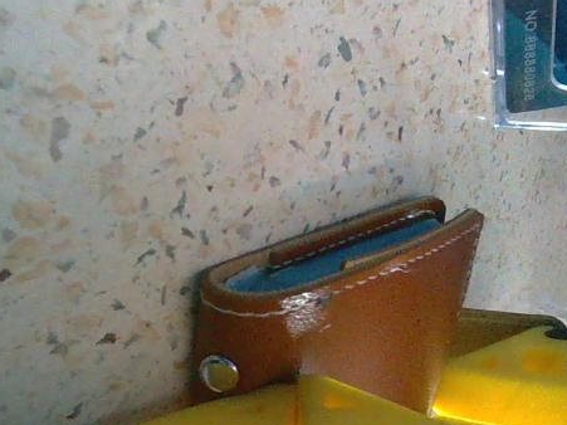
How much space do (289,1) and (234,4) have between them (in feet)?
0.038

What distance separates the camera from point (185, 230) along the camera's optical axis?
0.074 metres

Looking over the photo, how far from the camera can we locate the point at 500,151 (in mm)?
163

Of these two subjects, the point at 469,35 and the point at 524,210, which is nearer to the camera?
the point at 469,35

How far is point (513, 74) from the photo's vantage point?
13.9 cm

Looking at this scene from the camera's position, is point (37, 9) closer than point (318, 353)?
Yes

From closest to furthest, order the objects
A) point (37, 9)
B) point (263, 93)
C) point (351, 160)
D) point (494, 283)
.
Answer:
point (37, 9), point (263, 93), point (351, 160), point (494, 283)

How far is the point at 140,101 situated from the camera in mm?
63

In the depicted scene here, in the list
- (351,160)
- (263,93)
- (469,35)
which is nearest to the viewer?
(263,93)

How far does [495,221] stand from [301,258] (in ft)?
0.373

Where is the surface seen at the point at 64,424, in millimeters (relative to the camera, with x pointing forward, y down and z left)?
(68, 30, 31)

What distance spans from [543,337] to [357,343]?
0.076 meters

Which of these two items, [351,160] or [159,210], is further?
[351,160]

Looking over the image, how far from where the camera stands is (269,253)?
0.286 ft

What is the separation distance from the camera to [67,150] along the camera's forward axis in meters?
0.058

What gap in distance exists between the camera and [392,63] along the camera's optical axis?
103 mm

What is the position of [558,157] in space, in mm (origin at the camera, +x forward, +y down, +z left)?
(218, -24, -123)

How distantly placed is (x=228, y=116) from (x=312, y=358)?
0.045 meters

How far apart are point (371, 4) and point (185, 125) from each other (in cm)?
4.7

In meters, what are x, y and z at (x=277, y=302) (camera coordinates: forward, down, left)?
(0.077, 0.014, 0.001)

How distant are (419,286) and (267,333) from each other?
4.1 cm

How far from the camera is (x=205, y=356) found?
0.078 metres

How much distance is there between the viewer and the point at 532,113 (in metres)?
0.146
